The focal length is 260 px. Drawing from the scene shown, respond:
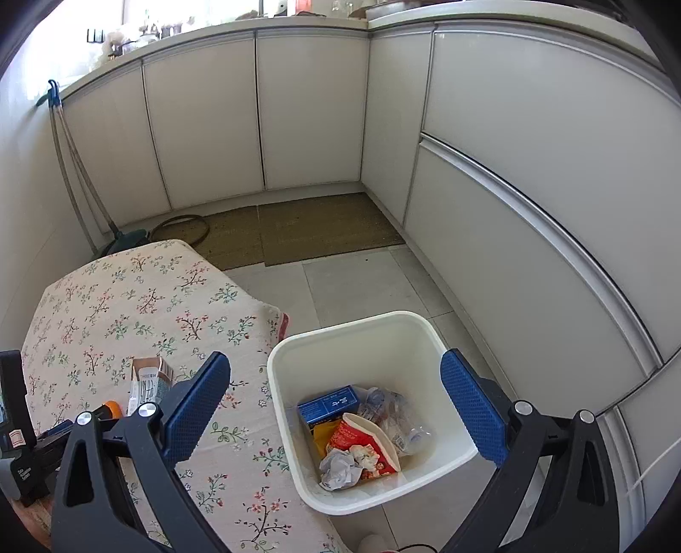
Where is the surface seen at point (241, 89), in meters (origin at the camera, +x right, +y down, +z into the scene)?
(-0.319, -0.650, 0.668)

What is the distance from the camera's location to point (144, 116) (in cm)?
59.5

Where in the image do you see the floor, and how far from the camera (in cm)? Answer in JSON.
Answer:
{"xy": [361, 280], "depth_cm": 77.4}

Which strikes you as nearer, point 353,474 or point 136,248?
point 353,474

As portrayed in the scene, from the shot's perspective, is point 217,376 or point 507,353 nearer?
point 217,376

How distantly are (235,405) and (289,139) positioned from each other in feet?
2.951

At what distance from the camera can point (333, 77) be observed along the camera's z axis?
0.724 metres

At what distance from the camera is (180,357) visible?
11.66 inches

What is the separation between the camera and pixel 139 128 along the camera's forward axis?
61.5 cm

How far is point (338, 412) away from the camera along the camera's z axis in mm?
428

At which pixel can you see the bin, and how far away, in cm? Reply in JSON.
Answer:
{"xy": [340, 344], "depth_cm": 35.3}

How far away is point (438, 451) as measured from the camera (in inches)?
12.39

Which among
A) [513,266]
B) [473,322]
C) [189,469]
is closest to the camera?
[189,469]

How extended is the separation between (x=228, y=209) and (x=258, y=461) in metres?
1.004

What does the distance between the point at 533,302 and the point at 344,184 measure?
904 millimetres

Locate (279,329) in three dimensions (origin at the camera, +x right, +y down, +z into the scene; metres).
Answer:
(-0.091, 0.078, 0.417)

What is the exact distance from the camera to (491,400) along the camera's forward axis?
2.70 inches

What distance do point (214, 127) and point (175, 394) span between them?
3.139ft

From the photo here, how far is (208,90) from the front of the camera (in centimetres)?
63.0
